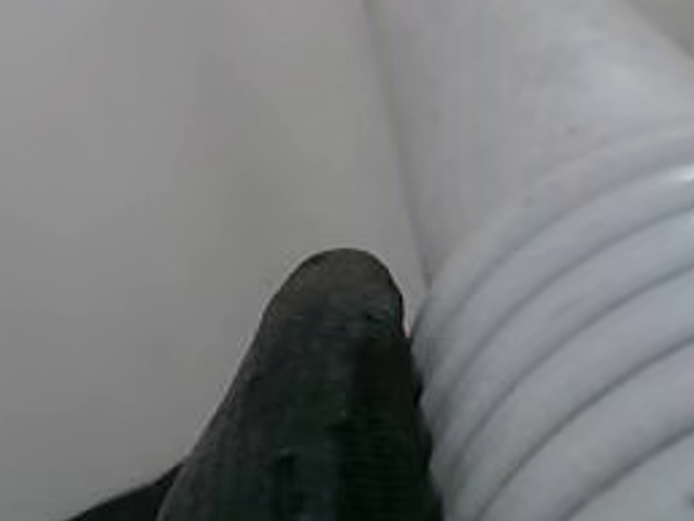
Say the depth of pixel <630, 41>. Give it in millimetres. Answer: ~101 millimetres
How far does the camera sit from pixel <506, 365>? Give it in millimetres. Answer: ~71 millimetres
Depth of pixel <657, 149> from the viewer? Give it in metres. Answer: ~0.076 metres
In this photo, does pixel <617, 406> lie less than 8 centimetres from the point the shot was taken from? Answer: Yes
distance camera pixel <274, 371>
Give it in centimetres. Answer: ~7.4 centimetres
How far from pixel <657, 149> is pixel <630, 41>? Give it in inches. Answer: ~1.1 inches
